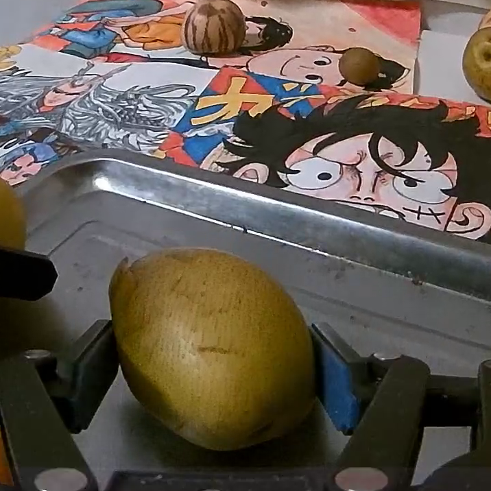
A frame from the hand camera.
<question>To get the striped round fruit at pixel x=214, y=26 to the tray at pixel x=413, y=259, which way does it have to go in the frame: down or up? Return JSON.</question>
<answer>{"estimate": "down"}</answer>
<question>At a 0.87 inches opening, is the speckled yellow-green pear at pixel x=214, y=348 narrow enough for the gripper fingers? Return JSON.</question>
<answer>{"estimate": false}</answer>
<question>Can you tell me if the speckled yellow-green pear at pixel x=214, y=348 is right or left of the tray at pixel x=413, y=259 in this shot? Return JSON.</question>
<answer>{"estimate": "left"}</answer>
